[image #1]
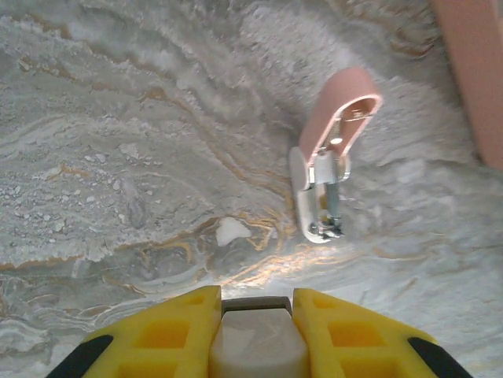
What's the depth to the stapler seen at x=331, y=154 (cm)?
17.6 centimeters

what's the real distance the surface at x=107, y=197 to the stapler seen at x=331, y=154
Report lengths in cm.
12.9 centimeters

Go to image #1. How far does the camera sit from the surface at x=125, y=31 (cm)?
15.8 centimeters

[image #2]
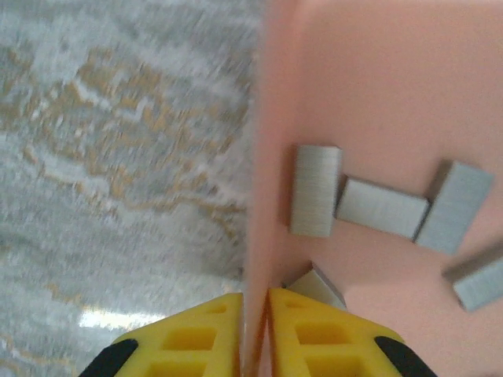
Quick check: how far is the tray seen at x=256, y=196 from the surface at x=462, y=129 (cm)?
6.2 centimeters

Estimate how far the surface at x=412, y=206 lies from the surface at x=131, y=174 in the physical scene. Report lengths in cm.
8.5 centimeters

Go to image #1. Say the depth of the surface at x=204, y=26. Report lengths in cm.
16.6 centimeters

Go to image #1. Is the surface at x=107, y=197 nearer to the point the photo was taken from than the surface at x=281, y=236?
Yes

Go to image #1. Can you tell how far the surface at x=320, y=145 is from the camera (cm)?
15.4 centimeters

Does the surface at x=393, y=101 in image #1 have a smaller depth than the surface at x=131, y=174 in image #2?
No

